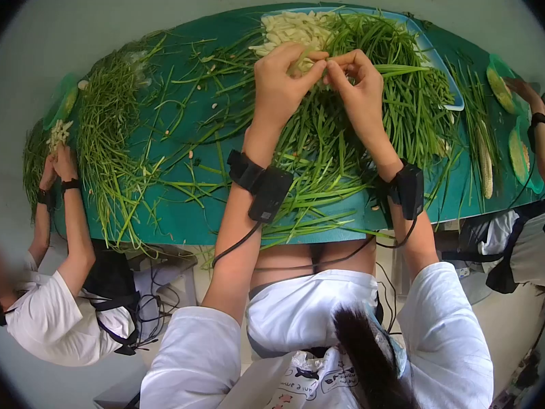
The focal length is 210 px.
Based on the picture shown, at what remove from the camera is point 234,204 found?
283mm

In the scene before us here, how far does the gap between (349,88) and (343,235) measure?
0.226m

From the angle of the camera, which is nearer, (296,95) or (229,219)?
(296,95)

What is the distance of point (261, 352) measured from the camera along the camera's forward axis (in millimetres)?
373

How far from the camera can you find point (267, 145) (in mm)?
253

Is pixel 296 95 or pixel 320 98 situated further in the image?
pixel 320 98

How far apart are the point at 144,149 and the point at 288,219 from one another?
332 millimetres

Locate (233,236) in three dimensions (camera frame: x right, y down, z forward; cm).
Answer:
(-5.3, 4.4, 28.1)

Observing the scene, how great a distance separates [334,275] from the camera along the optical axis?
1.459 ft

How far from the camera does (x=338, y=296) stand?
0.417m

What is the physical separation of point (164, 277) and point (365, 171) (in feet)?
2.942

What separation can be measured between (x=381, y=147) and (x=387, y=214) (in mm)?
127

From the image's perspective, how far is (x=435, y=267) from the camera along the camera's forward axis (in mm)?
228

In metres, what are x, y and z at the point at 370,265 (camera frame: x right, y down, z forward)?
(0.240, 0.151, 0.456)

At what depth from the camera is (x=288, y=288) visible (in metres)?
0.441

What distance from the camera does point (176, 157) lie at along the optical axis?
1.200 feet

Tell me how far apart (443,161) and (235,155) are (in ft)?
1.227

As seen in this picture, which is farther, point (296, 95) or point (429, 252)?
point (429, 252)

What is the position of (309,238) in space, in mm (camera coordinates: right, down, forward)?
(60, 56, 335)

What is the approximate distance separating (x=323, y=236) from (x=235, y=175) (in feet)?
0.570

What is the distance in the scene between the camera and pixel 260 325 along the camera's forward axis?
40.5 cm
